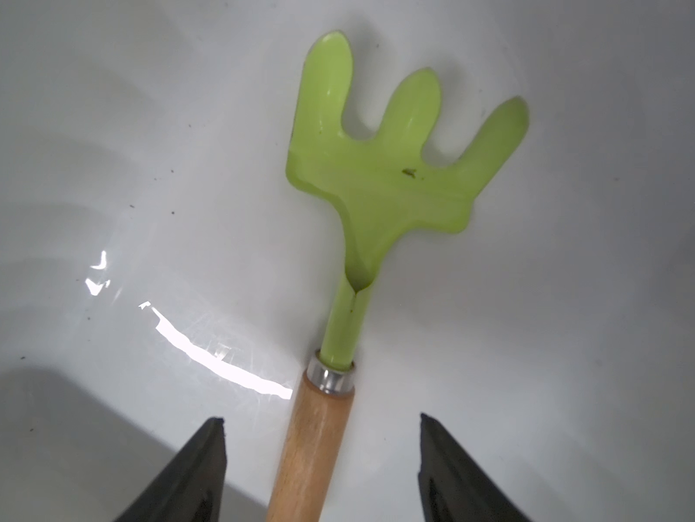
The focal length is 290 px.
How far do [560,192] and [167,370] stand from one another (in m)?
0.18

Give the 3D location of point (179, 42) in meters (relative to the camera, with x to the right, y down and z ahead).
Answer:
(-0.057, -0.069, 0.094)

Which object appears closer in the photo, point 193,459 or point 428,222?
point 193,459

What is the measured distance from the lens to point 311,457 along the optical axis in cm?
12.0

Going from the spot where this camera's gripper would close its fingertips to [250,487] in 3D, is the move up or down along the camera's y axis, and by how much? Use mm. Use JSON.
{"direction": "down", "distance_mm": 53}

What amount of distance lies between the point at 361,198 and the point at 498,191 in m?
0.06

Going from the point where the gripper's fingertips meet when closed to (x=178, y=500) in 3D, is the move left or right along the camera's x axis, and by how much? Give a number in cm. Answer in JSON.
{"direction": "left", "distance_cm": 2.9}

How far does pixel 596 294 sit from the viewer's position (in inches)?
5.41

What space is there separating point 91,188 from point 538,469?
0.22 meters

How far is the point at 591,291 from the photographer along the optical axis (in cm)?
13.7

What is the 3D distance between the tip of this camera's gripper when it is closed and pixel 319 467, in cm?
4.0

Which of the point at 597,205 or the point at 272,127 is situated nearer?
the point at 272,127

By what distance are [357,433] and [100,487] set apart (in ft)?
0.39

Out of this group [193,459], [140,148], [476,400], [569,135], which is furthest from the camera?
[476,400]

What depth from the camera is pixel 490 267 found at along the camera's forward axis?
130mm

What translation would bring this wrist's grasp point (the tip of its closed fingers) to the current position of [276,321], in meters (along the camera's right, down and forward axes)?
(-0.022, -0.027, 0.029)

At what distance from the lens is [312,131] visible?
0.10 metres

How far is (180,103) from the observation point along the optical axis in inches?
3.83

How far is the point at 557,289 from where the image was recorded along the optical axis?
13.5 cm

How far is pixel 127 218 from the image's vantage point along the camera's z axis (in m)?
0.10

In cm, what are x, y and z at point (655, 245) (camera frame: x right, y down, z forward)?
(12.7, -0.6, 13.5)

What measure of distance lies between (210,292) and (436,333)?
9.9 centimetres

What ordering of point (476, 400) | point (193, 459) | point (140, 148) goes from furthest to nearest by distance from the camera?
point (476, 400), point (140, 148), point (193, 459)

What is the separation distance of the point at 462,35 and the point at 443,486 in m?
0.14

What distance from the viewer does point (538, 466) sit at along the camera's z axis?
147 mm

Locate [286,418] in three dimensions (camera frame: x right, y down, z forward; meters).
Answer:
(-0.029, 0.069, 0.135)
